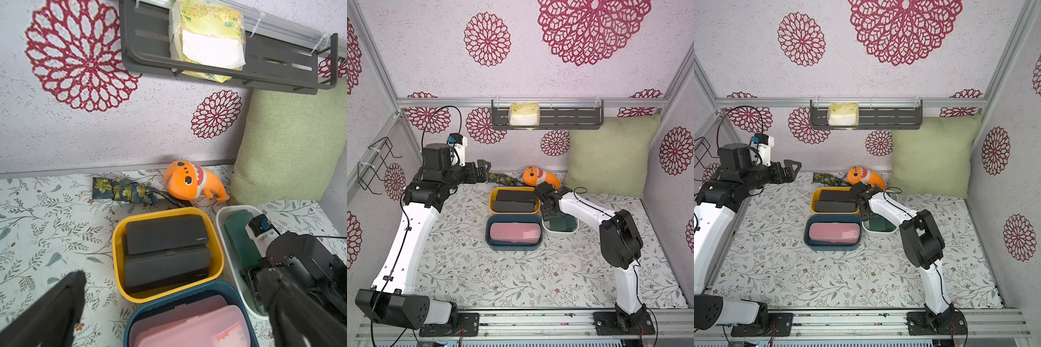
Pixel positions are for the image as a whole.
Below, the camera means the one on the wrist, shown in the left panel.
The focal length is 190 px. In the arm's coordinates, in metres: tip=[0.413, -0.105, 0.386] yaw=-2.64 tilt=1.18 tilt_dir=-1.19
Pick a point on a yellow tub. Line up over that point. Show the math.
Yellow tub: at (119, 255)
Going straight down, the gripper lands at: (127, 325)
Offset right in the image ~ -0.033 m
Offset up in the image ~ 0.110 m
Image right, in the arm's axes = (cos(yaw), sin(yaw)) = (cos(-2.64), sin(-2.64)) = (-0.877, -0.481)
Image up, in the arm's axes = (-sin(yaw), cos(yaw)) = (0.481, -0.877)
Move = offset right * image right + offset up * image up = -0.033 * (-0.877, -0.481) + 0.110 * (0.481, -0.877) = (0.082, -0.081) m
Goal = tip + move = (0.413, -0.105) + (0.082, -0.081) = (0.495, -0.186) m
Distance to move = sqrt(0.082**2 + (-0.081)**2) = 0.115 m
Lined up before moving (within 0.02 m)? 0.115 >= 0.02, so no
